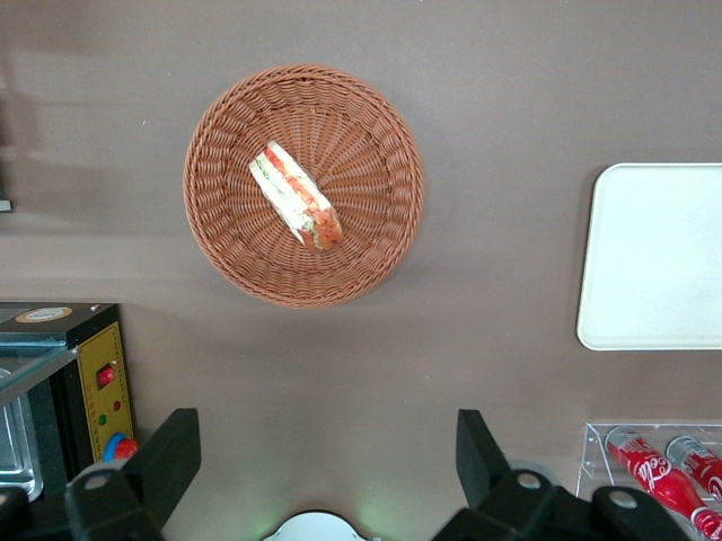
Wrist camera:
Figure out whether point [113, 312] or point [146, 475] is nearer the camera. Point [146, 475].
Figure out whether point [263, 206] or point [597, 418] is nearer the camera. Point [263, 206].
Figure out whether point [227, 422] or point [685, 185] is nearer the camera. Point [685, 185].
Estimate the camera's range to point [433, 162]. Report lengths in millimetres. 578 mm.
How much is the distance from point [433, 162] to point [113, 312] in millimetres? 488 mm.
